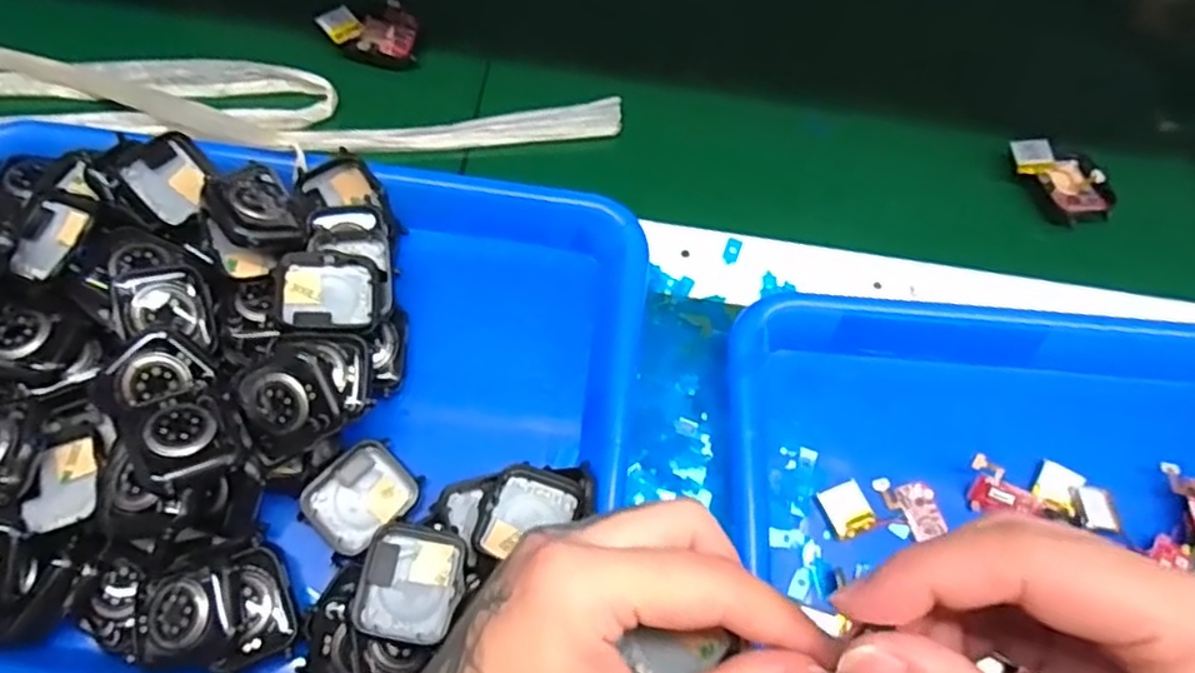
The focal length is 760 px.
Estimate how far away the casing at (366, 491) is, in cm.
32.4
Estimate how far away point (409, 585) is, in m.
0.290
